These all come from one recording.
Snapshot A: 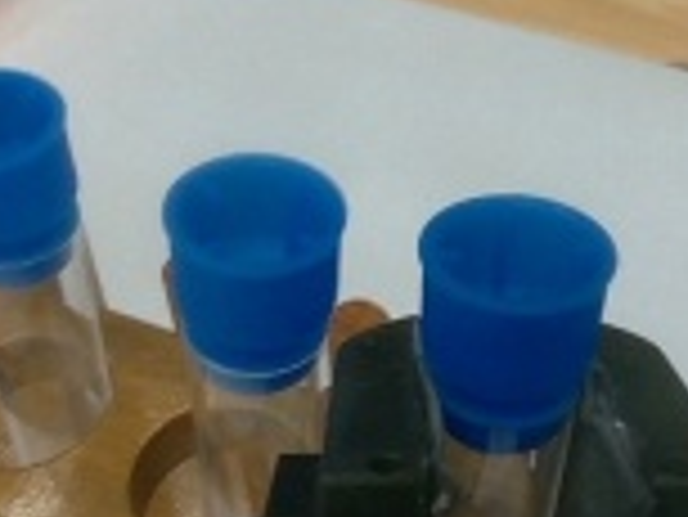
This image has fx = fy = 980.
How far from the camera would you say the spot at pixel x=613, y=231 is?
267 millimeters
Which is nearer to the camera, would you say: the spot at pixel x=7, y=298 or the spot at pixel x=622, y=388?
The spot at pixel x=622, y=388
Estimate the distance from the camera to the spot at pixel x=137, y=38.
350 millimeters
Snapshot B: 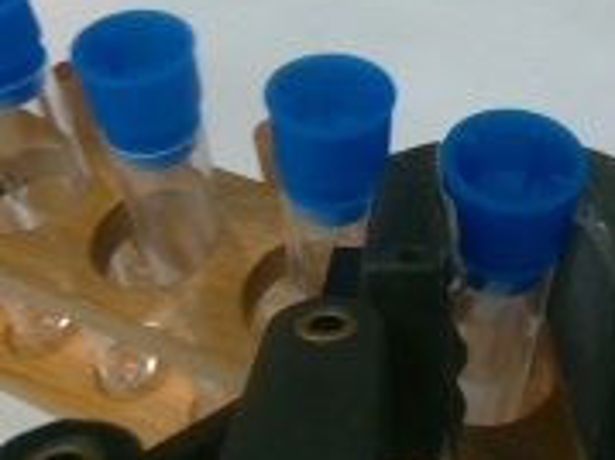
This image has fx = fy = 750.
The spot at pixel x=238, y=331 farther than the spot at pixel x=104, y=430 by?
55 millimeters
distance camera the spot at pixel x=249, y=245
131 millimeters
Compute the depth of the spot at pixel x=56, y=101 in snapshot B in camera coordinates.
135 millimeters
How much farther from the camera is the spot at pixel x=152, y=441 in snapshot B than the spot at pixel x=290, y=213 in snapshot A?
100 millimeters
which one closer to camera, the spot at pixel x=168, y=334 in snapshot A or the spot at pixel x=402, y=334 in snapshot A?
The spot at pixel x=402, y=334 in snapshot A
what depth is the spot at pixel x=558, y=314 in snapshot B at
86 millimeters
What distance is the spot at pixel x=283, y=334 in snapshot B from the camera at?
71 millimeters
